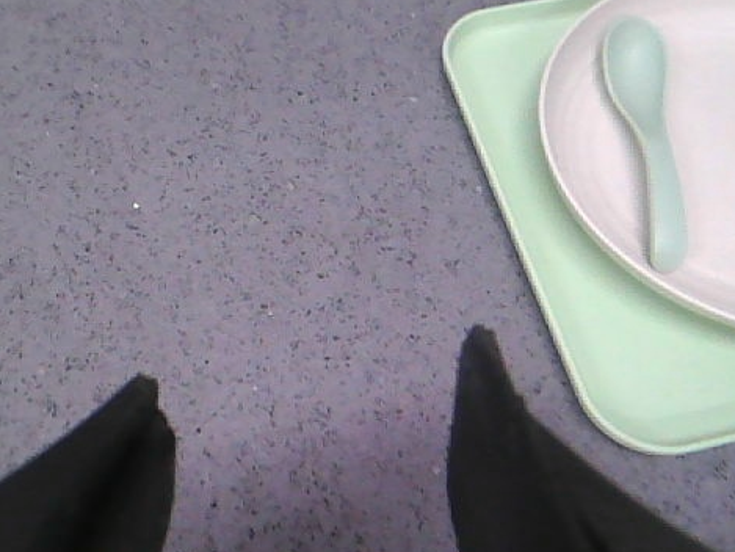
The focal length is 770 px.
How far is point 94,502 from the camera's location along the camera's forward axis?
0.084 m

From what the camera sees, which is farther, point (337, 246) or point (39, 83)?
point (39, 83)

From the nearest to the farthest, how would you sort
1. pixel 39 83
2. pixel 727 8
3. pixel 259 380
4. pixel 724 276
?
pixel 259 380 < pixel 724 276 < pixel 39 83 < pixel 727 8

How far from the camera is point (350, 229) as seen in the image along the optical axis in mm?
388

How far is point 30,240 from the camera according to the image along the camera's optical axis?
0.377 m

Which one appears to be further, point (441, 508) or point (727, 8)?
point (727, 8)

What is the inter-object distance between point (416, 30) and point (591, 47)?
0.101 meters

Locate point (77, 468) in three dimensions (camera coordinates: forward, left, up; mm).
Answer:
(85, 32, -21)

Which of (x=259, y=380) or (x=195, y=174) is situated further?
(x=195, y=174)

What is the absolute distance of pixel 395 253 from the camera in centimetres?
38.2

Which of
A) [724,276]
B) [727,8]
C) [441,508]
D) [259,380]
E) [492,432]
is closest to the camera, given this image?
[492,432]

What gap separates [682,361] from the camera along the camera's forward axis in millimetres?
359

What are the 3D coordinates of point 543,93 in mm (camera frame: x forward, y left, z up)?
(405, -91, 95)

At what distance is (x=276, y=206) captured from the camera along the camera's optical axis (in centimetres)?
39.3

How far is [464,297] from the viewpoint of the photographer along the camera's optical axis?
372 millimetres

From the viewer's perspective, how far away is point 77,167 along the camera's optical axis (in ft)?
1.313

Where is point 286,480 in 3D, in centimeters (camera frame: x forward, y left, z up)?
(32.6, 3.5, -8.6)

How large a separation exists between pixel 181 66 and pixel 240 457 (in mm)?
232

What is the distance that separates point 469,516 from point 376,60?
0.370 metres

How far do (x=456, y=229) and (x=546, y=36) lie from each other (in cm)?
14.4

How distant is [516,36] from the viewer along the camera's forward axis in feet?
1.483

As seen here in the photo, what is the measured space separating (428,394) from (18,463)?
180 millimetres

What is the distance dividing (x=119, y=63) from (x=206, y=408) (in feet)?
0.716
